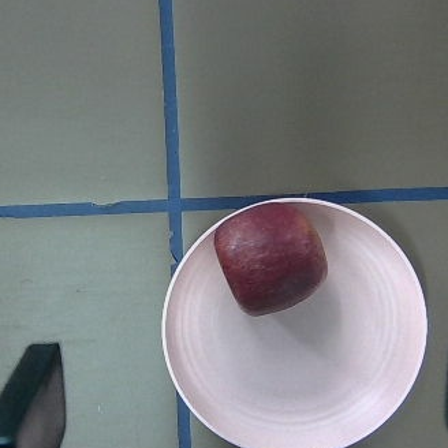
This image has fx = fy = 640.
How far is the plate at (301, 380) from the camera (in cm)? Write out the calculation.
True size: about 19.7 cm
Edge pixels: (163, 327), (426, 327)
Size in the image = 426 - 163 = 263 px
Depth = focal length * true size / size in the image = 640 * 19.7 / 263 = 47.9 cm
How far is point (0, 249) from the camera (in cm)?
49.9
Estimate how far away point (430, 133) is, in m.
0.489
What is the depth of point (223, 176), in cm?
49.3
